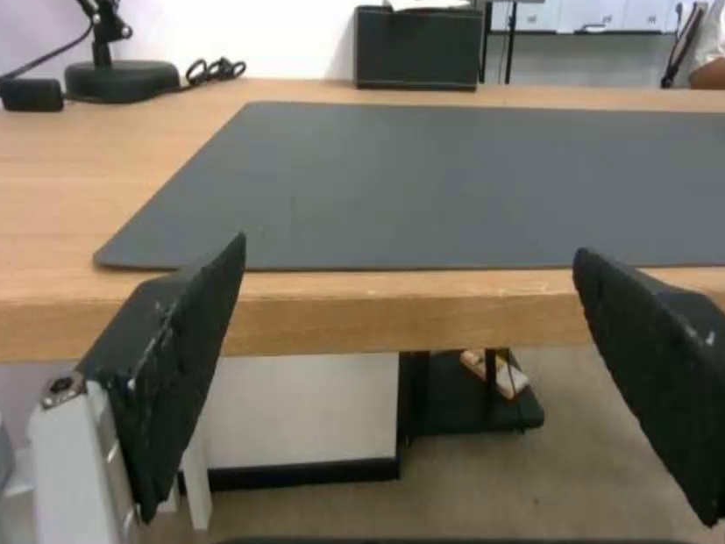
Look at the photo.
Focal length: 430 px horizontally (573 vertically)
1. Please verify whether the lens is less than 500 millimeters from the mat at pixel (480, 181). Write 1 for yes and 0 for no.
1
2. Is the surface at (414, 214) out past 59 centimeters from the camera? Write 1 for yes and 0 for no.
0
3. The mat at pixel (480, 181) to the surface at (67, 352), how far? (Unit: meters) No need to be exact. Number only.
0.28
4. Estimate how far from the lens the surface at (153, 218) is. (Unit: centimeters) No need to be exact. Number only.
27
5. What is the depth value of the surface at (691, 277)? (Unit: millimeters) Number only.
226
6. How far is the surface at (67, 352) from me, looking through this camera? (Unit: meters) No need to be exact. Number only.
0.21
